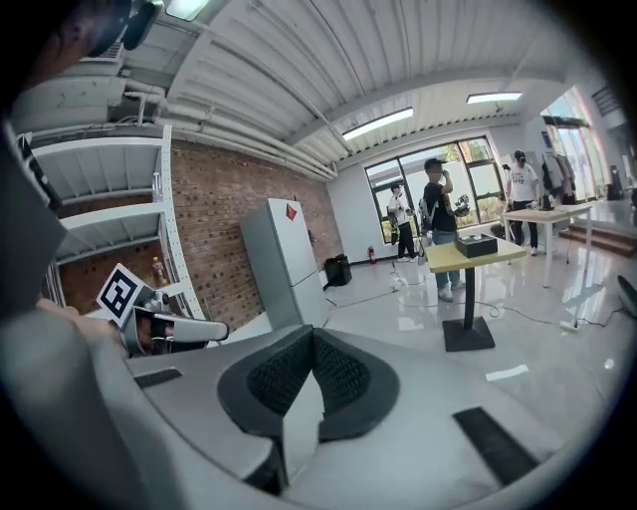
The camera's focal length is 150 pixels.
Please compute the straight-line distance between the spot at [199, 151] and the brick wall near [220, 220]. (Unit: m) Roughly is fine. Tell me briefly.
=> Approximately 0.9 m.
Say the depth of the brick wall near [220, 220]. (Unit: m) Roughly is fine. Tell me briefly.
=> Somewhere near 1.5 m.
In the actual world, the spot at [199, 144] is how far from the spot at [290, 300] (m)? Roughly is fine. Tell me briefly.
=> approx 2.0 m
